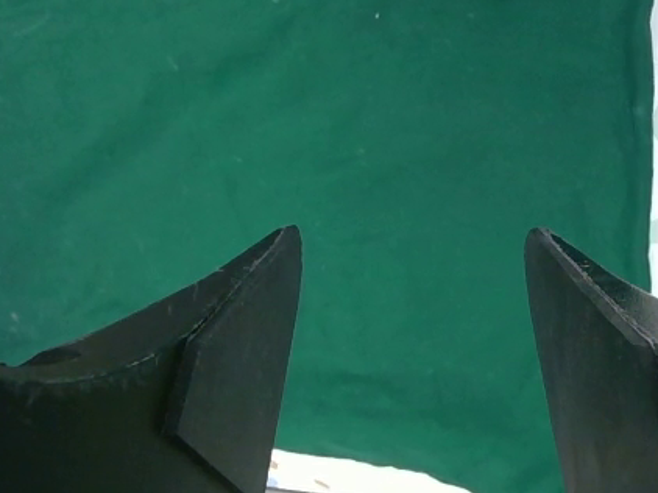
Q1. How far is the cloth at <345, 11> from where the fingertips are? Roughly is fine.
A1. roughly 10 centimeters

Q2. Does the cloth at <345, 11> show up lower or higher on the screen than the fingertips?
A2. higher

